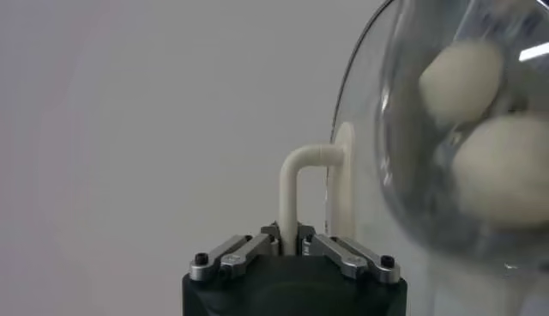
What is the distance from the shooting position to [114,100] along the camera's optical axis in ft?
1.805

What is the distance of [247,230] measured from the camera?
532 mm

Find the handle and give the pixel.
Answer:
[288, 189]

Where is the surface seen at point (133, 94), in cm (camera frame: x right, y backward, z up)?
(-27.6, -55.0, 13.4)

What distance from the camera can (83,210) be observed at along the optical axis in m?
0.538

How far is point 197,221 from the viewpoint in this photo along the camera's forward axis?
0.530 metres

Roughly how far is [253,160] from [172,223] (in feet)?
0.632

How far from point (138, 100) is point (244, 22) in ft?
0.844

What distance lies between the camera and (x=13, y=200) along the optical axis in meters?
0.543

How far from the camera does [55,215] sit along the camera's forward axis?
1.770 ft

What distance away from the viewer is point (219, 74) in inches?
21.62

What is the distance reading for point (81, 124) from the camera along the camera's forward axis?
54.8 cm

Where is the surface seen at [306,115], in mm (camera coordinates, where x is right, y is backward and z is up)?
(61, -543, 90)

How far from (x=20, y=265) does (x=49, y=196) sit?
0.140 meters
